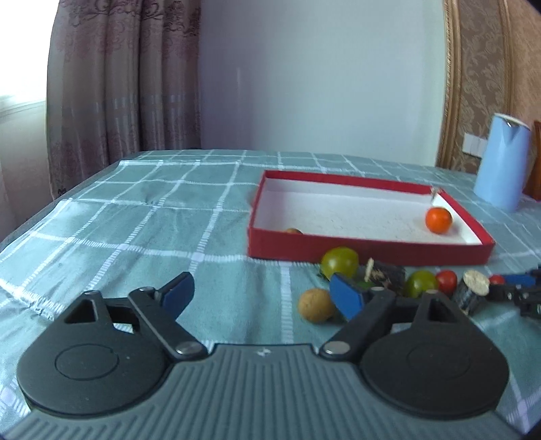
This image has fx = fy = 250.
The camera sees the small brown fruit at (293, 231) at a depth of 10 inches.
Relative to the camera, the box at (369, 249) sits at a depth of 9 inches.
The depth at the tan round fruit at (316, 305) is 7 inches.
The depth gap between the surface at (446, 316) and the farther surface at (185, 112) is 45 inches.
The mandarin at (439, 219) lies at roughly 11 inches from the camera.
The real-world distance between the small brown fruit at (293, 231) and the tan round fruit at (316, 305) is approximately 4 inches.
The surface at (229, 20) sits 39 inches from the camera.
